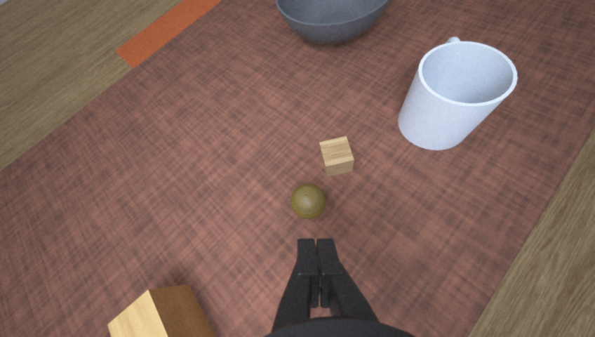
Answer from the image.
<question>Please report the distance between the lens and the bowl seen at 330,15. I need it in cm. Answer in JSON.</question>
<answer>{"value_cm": 39.5}</answer>
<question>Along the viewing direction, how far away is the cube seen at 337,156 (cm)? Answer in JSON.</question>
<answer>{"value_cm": 25.1}</answer>
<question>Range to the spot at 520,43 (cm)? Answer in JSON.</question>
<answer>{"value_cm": 31.0}</answer>
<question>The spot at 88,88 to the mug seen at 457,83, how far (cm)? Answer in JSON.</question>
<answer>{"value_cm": 226.8}</answer>
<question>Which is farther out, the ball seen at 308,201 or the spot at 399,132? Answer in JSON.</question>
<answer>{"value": "spot at 399,132"}</answer>
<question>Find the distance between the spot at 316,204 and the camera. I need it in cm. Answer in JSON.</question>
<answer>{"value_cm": 23.0}</answer>
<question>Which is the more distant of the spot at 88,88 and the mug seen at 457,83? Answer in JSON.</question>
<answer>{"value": "spot at 88,88"}</answer>
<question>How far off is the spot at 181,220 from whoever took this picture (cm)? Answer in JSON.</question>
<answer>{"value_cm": 28.8}</answer>
